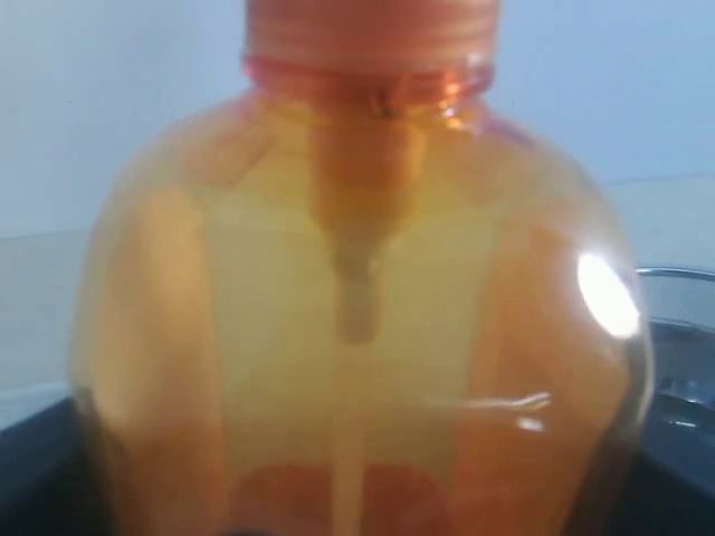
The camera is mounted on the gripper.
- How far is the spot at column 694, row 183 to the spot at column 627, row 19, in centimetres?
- 19.7 cm.
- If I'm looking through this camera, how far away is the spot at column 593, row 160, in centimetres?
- 56.6 cm.
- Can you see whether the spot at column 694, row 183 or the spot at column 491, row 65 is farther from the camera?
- The spot at column 694, row 183.
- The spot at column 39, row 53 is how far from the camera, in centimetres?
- 40.2 cm.
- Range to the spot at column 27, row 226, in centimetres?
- 46.9 cm.
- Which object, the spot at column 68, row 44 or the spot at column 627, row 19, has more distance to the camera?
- The spot at column 627, row 19.
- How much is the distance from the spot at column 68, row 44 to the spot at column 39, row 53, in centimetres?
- 2.2 cm.
